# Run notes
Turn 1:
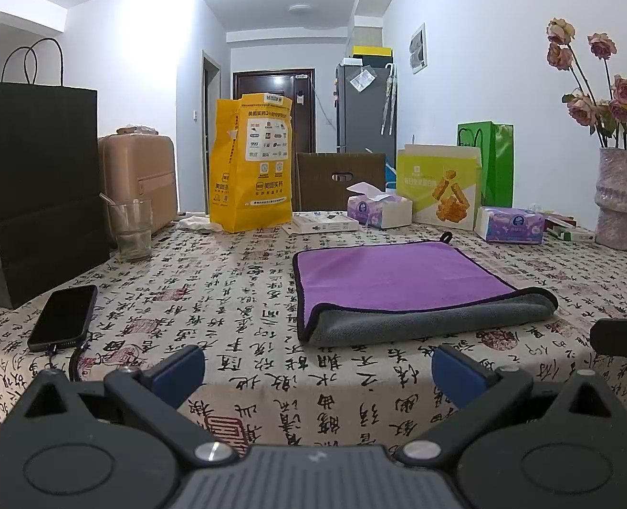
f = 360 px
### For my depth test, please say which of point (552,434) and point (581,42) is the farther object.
Point (581,42), it's more distant.

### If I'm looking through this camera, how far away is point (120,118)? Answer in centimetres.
Point (120,118) sits about 268.2 cm away.

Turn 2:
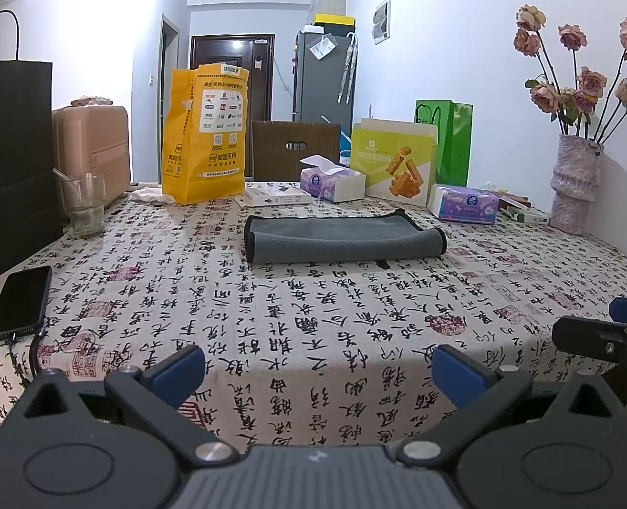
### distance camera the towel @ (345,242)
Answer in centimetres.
Its depth is about 48.5 cm.

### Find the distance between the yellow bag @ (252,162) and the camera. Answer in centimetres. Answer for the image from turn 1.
That's 74.6 cm.

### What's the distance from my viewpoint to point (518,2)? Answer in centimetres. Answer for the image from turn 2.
Looks like 88.2 cm.

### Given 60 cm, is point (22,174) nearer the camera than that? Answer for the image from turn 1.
yes

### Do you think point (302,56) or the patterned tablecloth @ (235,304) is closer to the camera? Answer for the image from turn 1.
The patterned tablecloth @ (235,304) is the nearer one.

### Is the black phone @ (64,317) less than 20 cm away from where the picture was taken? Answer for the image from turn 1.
no

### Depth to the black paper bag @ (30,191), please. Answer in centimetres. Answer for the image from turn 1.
Somewhere near 39.5 cm.

